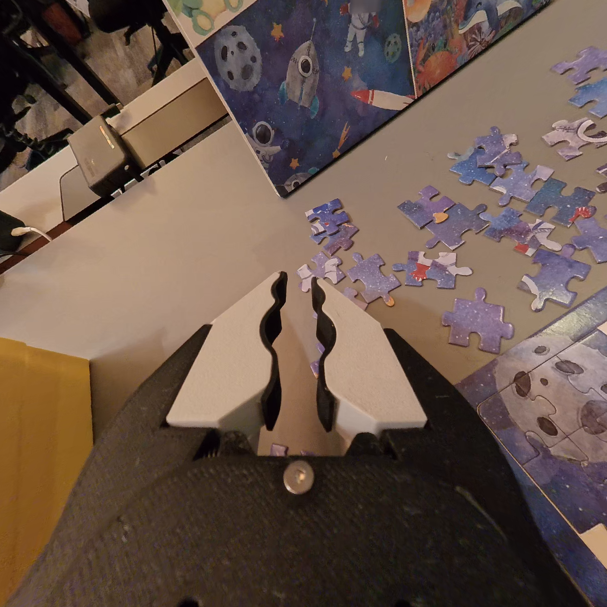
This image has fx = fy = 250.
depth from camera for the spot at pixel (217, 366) About 7.9 cm.
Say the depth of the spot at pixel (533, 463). About 13.1 cm.
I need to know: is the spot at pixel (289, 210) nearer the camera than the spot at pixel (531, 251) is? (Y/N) N.
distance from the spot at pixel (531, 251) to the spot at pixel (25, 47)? About 398.3 cm.
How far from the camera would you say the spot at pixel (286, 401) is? About 17.6 cm.
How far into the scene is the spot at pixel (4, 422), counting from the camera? About 15.5 cm.
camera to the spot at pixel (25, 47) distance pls About 223.4 cm.
